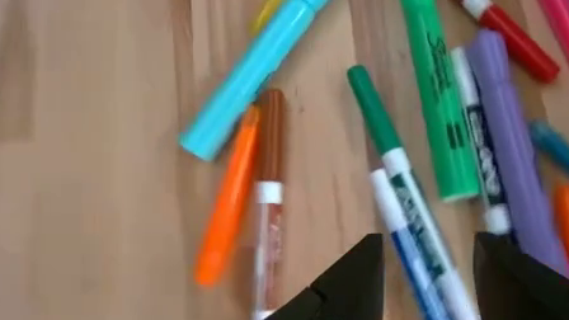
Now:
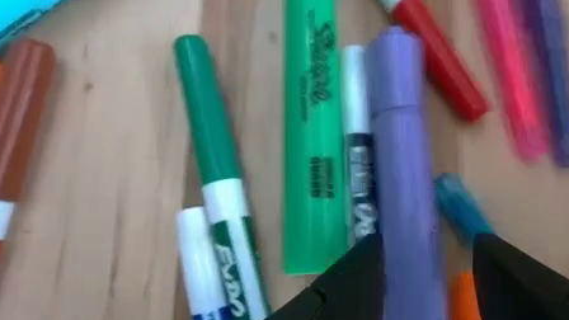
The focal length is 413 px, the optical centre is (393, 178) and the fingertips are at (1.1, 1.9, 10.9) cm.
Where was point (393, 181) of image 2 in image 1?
[501, 130]
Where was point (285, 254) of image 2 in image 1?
[439, 187]
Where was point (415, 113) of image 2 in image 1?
[507, 84]
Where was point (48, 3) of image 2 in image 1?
[275, 66]
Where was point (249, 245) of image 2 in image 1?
[416, 185]
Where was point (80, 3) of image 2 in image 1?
[288, 60]
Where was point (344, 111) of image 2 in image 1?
[460, 92]
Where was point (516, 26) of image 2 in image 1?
out of view
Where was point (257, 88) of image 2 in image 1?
[400, 89]
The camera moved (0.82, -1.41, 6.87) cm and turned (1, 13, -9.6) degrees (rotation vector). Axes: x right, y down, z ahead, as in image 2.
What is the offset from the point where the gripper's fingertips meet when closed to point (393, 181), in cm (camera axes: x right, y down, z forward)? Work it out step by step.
Same point in image 1: (501, 130)
Lens distortion: small
Corrected for the turn = (501, 130) rotated by (-1, -13, 9.6) degrees = (411, 149)
Disparity in y = 149 − 181 = -32 px
Pixels from centre = 149 − 178 = -29 px
Depth = (focal length × move down − pixels from centre × move ahead) ÷ disparity = (413 × (-1.41) − (-29) × 6.87) ÷ (-32) = (-582.33 − (-199.23)) ÷ (-32) = -383.1 ÷ (-32) = 12.0 cm
Right of the camera = (x − centre x) × depth ÷ focal length = (393 − 393) × 12.0 ÷ 413 = 0.0 cm
Down from the camera = (y − centre y) × depth ÷ focal length = (181 − 178) × 12.0 ÷ 413 = 0.1 cm
Offset = (right, down, depth) − fingertips = (0.0, 0.1, 12.0) − (1.1, 1.9, 10.9) = (-1.1, -1.8, 1.1) cm
Between the fingers? no
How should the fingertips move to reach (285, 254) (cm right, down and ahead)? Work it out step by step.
Same point in image 1: (439, 187)
Lens distortion: small
Corrected for the turn = (439, 187) rotated by (-1, -13, 9.6) degrees = (343, 194)
Disparity in y = 194 − 254 = -60 px
Pixels from centre = 194 − 178 = 16 px
Depth = (focal length × move down − pixels from centre × move ahead) ÷ disparity = (413 × (-1.41) − 16 × 6.87) ÷ (-60) = (-582.33 − 109.92) ÷ (-60) = -692.25 ÷ (-60) = 11.5 cm
Right of the camera = (x − centre x) × depth ÷ focal length = (285 − 393) × 11.5 ÷ 413 = -3.0 cm
Down from the camera = (y − centre y) × depth ÷ focal length = (254 − 178) × 11.5 ÷ 413 = 2.1 cm
Offset = (right, down, depth) − fingertips = (-3.0, 2.1, 11.5) − (1.1, 1.9, 10.9) = (-4.1, 0.2, 0.6) cm
Between the fingers? maybe
